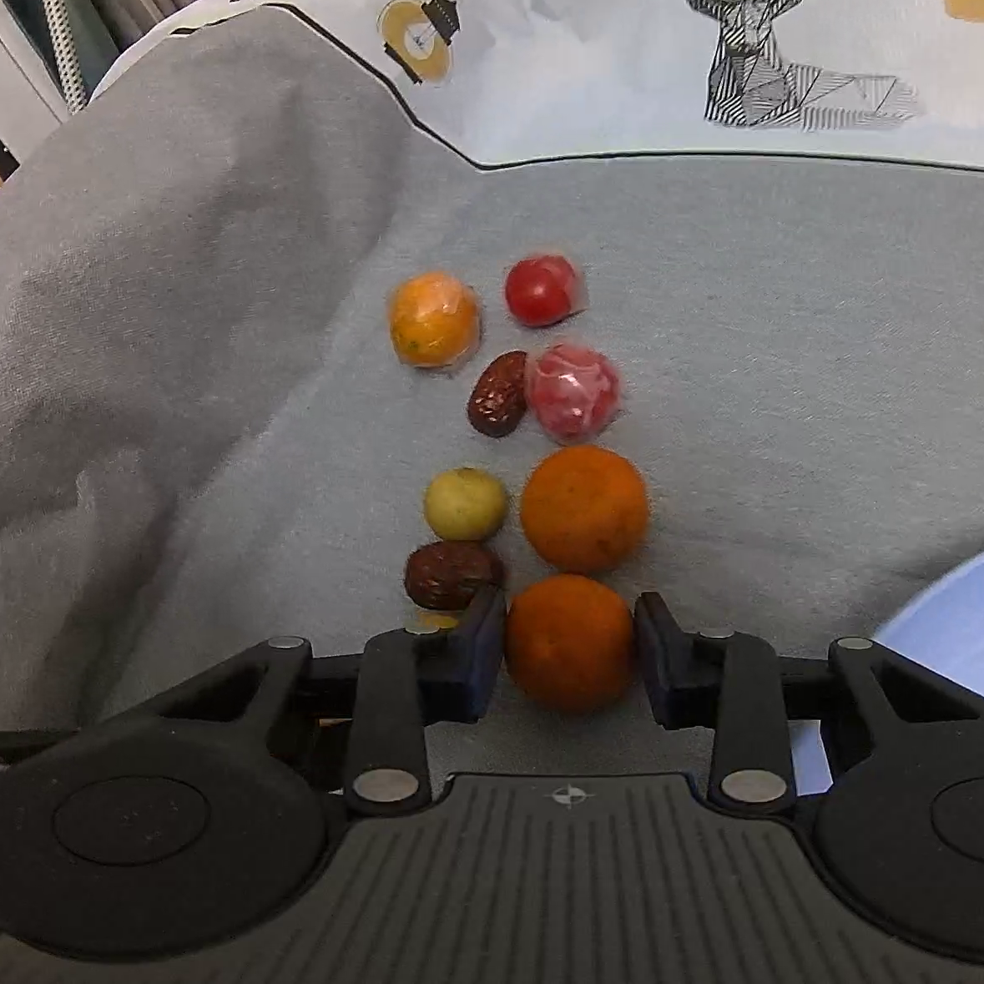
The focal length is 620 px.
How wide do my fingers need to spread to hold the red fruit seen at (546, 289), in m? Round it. 0.03 m
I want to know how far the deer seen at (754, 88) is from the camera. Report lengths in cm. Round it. 30 cm
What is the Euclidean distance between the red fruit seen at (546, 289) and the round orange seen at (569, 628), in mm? 149 mm
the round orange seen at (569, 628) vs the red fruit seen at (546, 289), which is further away The red fruit
